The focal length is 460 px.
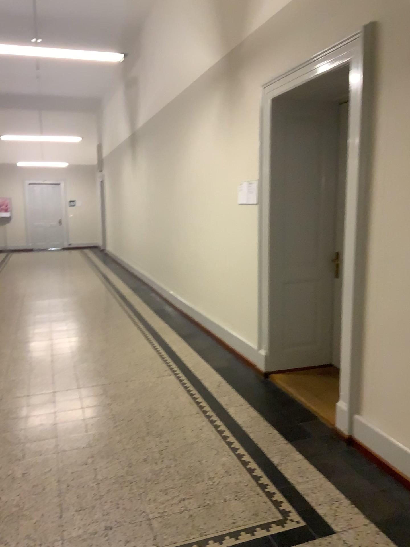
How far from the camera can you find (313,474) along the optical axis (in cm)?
256

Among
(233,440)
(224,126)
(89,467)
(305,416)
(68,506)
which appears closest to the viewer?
(68,506)

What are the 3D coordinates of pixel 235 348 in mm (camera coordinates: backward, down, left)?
(-4578, 812, -309)

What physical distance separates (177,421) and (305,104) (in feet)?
8.82

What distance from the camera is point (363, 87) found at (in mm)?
2648

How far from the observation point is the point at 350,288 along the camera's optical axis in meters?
2.79

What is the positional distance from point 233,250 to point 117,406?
1.99 meters

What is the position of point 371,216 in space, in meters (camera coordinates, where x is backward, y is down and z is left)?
(-2.69, -0.31, -0.99)

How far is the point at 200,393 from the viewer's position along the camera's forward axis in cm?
364

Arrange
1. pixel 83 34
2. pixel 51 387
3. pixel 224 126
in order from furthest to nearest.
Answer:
1. pixel 224 126
2. pixel 83 34
3. pixel 51 387

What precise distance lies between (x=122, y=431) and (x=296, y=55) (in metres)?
2.94

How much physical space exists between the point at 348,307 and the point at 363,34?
1607mm

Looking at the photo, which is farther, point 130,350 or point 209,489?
point 130,350

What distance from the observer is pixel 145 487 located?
2.44 metres

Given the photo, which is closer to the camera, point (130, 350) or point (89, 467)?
point (89, 467)

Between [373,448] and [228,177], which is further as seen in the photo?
[228,177]

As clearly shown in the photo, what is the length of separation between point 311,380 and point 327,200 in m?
1.55

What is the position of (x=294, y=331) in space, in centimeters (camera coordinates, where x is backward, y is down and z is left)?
(-404, 57, -80)

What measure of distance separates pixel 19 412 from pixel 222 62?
3.79 m

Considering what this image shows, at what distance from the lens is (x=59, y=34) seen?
13.1ft

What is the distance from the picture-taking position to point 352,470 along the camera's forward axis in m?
2.60

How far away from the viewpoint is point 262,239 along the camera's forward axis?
3850 millimetres

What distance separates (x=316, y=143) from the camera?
3857mm
